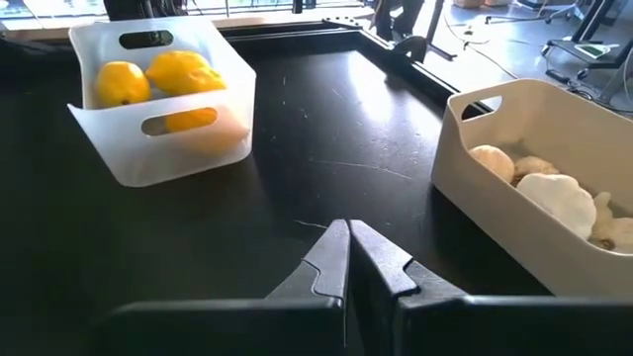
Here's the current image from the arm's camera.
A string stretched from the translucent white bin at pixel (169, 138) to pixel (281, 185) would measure 10.2 cm.
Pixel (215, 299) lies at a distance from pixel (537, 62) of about 357.2 cm.
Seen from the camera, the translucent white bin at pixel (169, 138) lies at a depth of 25.9 cm.
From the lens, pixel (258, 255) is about 23.9 cm away.
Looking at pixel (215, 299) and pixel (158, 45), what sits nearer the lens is pixel (215, 299).
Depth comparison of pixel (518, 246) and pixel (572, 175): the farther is pixel (572, 175).
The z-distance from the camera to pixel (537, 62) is 291.3 cm.
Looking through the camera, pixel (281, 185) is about 29.7 cm away.
